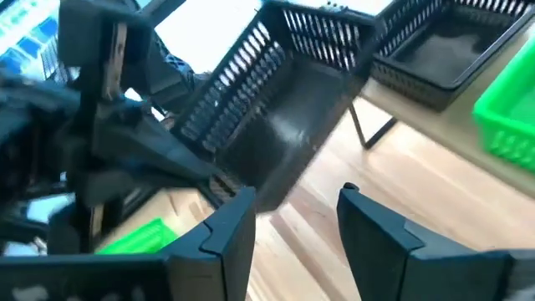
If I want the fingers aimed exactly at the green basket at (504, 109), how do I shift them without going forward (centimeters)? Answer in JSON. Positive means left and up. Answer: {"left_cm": -17.6, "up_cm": 1.2}
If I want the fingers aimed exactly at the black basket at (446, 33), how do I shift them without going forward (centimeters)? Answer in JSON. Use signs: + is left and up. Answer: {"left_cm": -18.5, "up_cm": 7.3}
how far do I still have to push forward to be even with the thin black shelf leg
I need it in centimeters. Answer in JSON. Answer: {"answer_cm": 31.7}
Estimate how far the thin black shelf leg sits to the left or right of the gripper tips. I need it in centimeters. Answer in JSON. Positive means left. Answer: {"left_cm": -14.2}
